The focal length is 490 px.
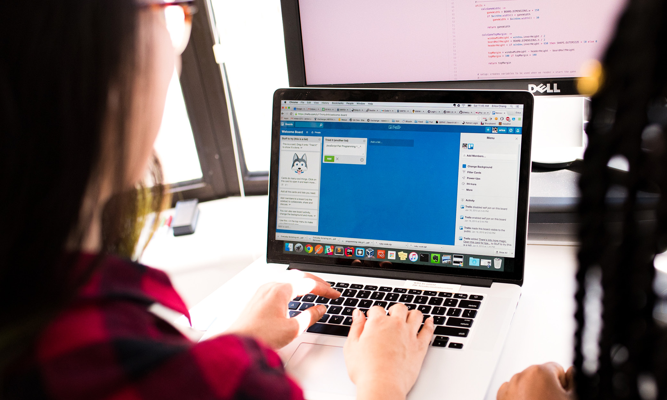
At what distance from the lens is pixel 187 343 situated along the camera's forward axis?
358mm

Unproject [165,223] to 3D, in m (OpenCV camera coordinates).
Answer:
(-0.39, 0.05, 1.11)

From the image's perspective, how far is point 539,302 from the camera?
2.23 feet

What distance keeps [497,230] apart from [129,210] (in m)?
0.49

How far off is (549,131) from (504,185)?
32 centimetres

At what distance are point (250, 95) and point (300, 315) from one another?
0.81m

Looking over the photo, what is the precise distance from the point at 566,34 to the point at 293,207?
1.73 feet

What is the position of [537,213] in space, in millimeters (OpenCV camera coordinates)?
(364, 24, 866)

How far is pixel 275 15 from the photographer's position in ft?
3.95

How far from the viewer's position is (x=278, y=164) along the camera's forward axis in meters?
0.79

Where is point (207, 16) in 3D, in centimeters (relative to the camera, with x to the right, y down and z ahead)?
(-31, -45, 118)

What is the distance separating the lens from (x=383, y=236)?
0.74m

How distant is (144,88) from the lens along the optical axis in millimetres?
377

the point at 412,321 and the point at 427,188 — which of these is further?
the point at 427,188

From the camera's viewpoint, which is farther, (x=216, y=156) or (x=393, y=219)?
(x=216, y=156)

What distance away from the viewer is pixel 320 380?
544mm

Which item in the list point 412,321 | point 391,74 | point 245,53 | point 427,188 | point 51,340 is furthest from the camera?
point 245,53

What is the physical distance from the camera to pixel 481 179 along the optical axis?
0.70 m

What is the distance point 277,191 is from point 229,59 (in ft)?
1.81

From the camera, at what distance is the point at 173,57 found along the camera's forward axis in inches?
17.0

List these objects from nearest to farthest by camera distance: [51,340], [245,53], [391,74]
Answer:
[51,340] < [391,74] < [245,53]

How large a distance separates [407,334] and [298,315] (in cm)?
14
